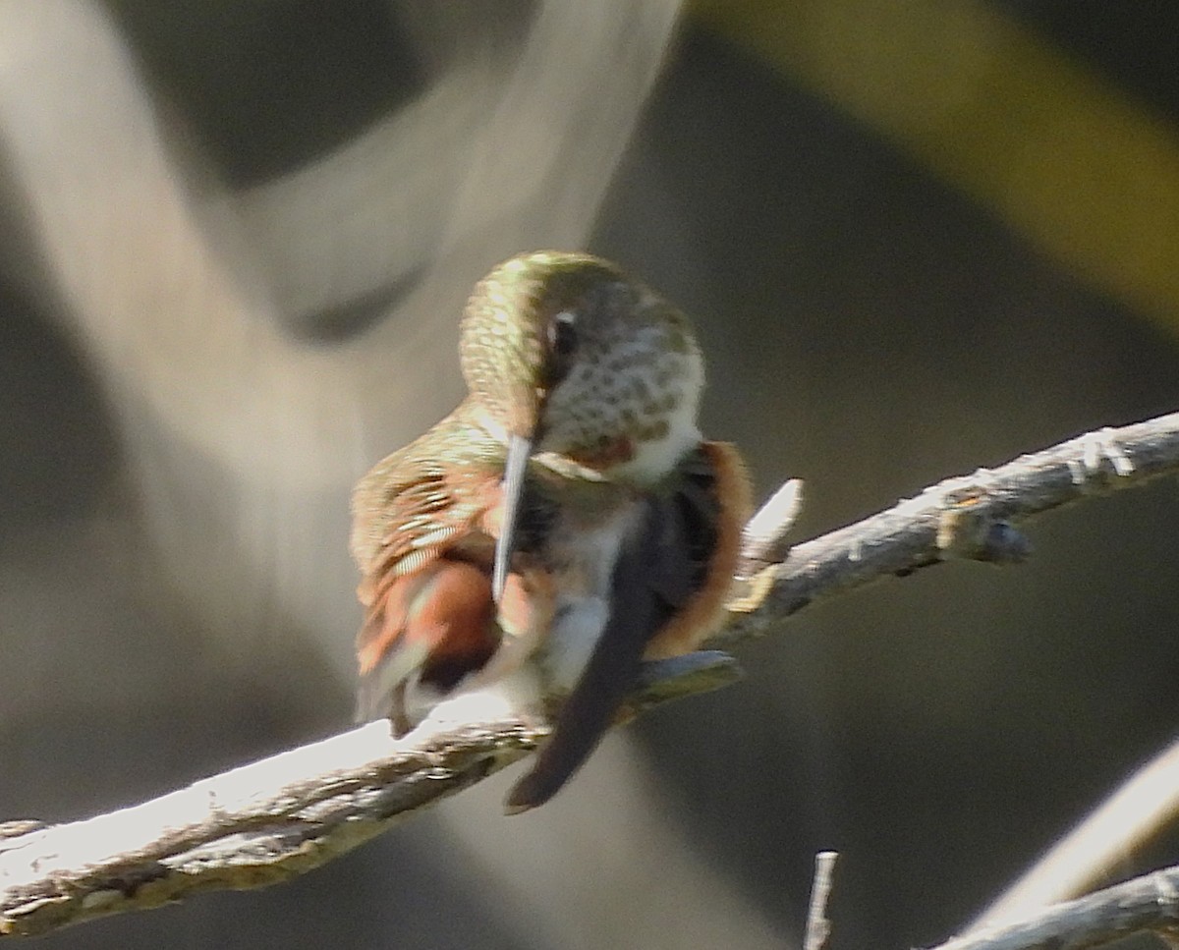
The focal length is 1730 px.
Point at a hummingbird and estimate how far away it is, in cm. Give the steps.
Pixel: (548, 515)
Edges: (506, 808), (624, 275)
Apparent size = sqrt((624 - 506)^2 + (808 - 275)^2) = 546 px
True size ≈ 5.2 cm
Distance = focal length * true size / apparent size = 1730 * 5.2 / 546 = 16.5 cm
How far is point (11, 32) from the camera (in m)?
0.216
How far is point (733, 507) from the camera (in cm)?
17.5
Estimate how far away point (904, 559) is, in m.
0.198
